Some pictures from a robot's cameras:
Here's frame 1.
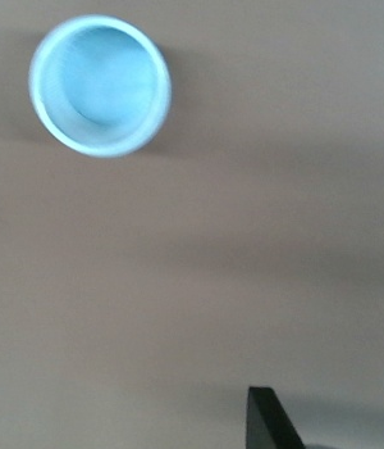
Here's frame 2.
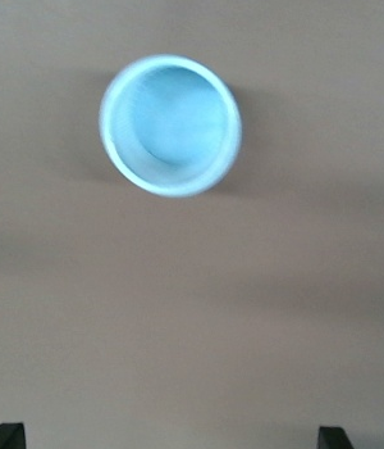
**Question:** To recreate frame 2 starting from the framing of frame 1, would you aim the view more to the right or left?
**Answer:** left

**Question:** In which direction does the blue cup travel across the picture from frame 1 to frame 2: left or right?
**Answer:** right

